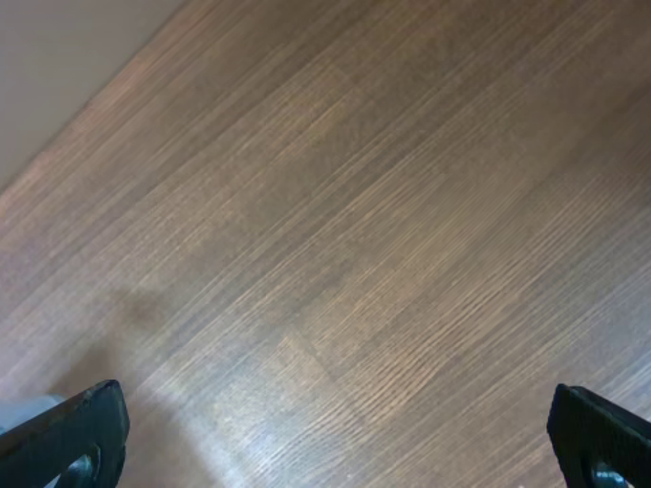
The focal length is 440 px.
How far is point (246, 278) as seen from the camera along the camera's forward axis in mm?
364

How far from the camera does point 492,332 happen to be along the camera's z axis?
12.40 inches

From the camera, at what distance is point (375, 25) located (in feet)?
1.210

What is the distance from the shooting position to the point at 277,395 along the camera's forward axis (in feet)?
1.133

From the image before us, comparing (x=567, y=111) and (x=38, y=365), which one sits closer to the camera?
(x=567, y=111)

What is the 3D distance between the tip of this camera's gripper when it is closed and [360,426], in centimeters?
25.5

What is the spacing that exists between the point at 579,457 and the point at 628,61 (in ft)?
1.138

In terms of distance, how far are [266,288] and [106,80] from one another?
254 millimetres

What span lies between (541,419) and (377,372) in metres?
0.119

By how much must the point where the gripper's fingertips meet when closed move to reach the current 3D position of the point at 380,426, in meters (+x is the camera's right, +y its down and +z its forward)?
(0.036, 0.101, 0.230)

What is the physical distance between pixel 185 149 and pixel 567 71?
1.053 feet

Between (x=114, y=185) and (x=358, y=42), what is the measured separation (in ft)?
0.820

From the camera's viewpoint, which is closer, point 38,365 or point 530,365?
point 530,365

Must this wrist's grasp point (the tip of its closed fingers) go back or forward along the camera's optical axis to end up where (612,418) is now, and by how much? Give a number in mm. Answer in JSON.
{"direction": "back", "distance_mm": 22}

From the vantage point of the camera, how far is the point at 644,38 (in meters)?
0.318

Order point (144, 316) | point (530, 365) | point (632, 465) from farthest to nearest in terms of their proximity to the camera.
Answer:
point (144, 316)
point (530, 365)
point (632, 465)

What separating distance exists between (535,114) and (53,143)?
42.9 centimetres

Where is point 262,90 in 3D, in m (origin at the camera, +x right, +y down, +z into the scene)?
(-0.054, -0.134, 0.384)

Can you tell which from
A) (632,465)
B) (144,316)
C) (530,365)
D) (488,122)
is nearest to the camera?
(632,465)

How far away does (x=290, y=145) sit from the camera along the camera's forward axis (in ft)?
1.218

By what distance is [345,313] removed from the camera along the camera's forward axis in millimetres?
342

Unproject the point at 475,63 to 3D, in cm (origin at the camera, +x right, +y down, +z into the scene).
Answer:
(12.0, -14.5, 34.5)

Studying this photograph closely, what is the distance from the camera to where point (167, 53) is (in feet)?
1.347

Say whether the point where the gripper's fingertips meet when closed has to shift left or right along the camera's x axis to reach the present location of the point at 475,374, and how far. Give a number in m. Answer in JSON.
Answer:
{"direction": "right", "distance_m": 0.104}

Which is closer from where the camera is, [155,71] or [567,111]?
[567,111]

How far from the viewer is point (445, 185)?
337 mm

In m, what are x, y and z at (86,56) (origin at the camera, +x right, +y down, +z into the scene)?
(-0.209, -0.165, 0.393)
